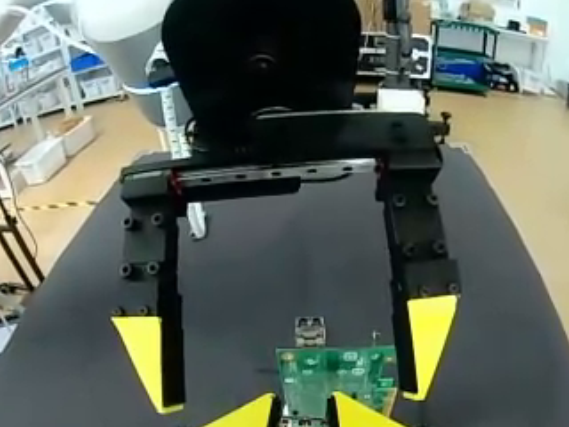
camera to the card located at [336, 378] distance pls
19 cm
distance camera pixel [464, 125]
260 cm
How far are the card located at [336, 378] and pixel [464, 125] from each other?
287 cm
